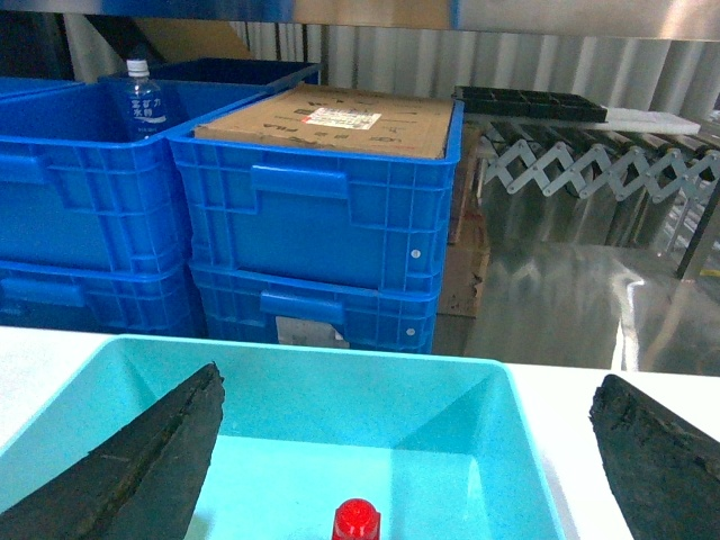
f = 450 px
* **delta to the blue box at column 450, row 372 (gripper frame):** Right by 5.4 cm, then down by 17.0 cm, then forward by 19.4 cm
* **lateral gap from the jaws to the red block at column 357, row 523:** Left by 1.6 cm
